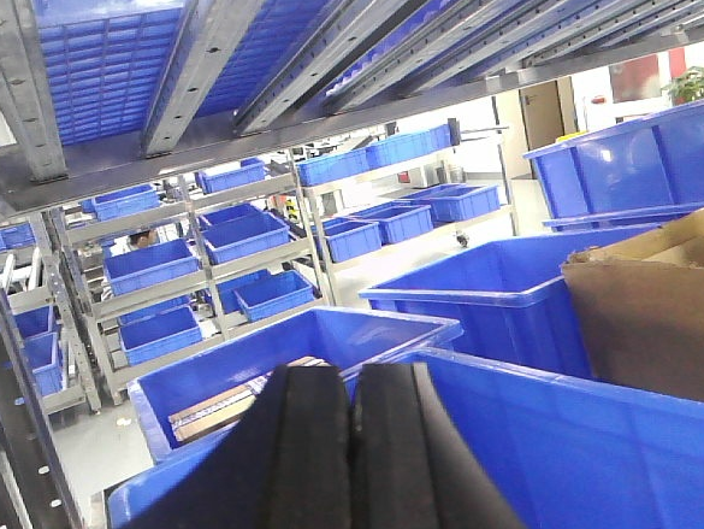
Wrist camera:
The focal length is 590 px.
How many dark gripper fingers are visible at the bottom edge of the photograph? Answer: Two fingers
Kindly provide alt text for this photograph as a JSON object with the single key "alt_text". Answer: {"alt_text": "A tilted view from a gripper camera of an indoor work area with many blue plastic bins, some of them on metal shelving."}
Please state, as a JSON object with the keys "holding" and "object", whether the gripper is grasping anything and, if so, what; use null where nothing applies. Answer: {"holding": false, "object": null}
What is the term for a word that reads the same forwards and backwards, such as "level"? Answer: Such a word is called a palindrome.
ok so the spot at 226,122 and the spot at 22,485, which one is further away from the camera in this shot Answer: It's the spot at 226,122.
